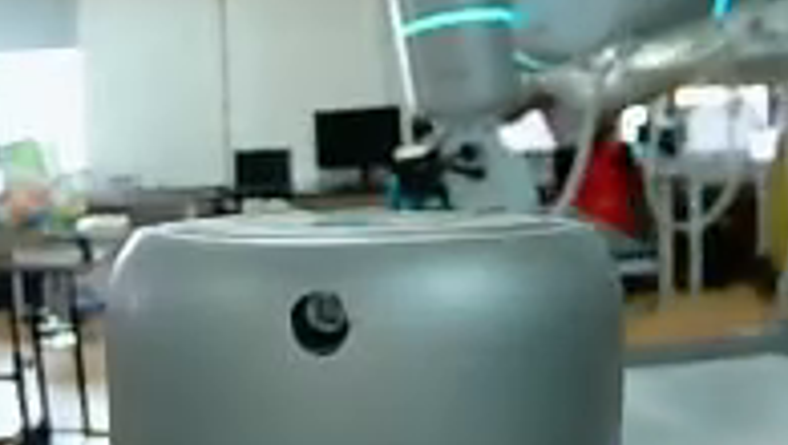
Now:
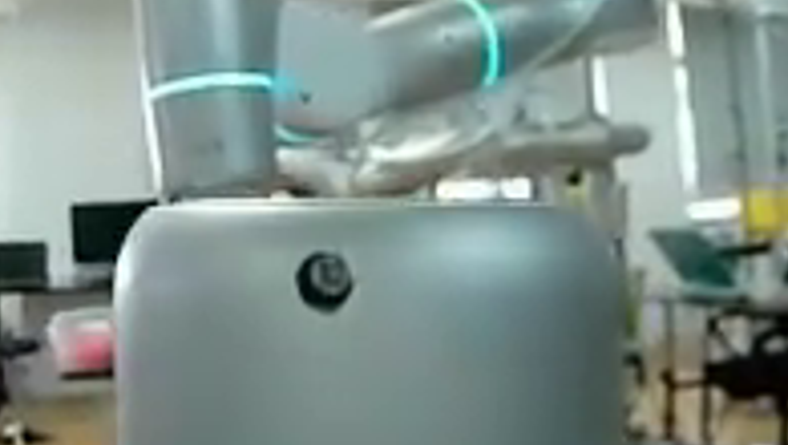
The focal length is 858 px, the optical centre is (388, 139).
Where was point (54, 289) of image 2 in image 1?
[298, 193]
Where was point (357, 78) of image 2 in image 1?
[592, 10]
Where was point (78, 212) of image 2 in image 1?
[323, 119]
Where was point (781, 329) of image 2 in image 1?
out of view
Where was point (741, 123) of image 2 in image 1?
out of view
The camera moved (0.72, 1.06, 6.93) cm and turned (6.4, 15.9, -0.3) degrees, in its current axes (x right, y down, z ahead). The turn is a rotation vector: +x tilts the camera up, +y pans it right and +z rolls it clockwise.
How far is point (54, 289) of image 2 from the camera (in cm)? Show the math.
Same point in image 1: (298, 193)
Lens distortion: too large to triangulate
Depth ≈ 432.2 cm
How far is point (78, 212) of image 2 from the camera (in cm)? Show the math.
Same point in image 1: (323, 119)
Lens distortion: too large to triangulate
Depth ≈ 454.3 cm
